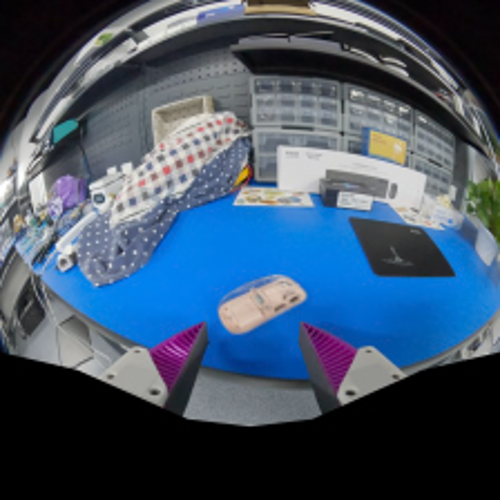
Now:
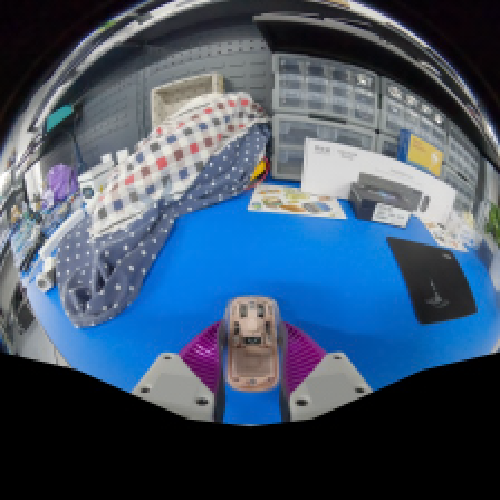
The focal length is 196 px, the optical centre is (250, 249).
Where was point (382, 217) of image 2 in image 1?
[347, 203]
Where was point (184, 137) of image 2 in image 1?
[182, 150]
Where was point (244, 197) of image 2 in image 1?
[231, 197]
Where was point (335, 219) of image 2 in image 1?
[304, 208]
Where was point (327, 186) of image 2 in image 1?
[299, 183]
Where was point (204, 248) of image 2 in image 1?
[199, 230]
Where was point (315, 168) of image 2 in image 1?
[288, 169]
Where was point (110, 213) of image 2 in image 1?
[126, 207]
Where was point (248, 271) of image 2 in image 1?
[230, 241]
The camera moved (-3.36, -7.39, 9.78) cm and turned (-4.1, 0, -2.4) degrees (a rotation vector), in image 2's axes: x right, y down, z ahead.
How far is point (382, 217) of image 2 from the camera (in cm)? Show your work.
Match in image 1: (347, 203)
Lens distortion: too large to triangulate
Depth ≈ 35.8 cm
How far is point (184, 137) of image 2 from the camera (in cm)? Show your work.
Match in image 1: (182, 150)
Lens distortion: too large to triangulate
Depth ≈ 32.0 cm
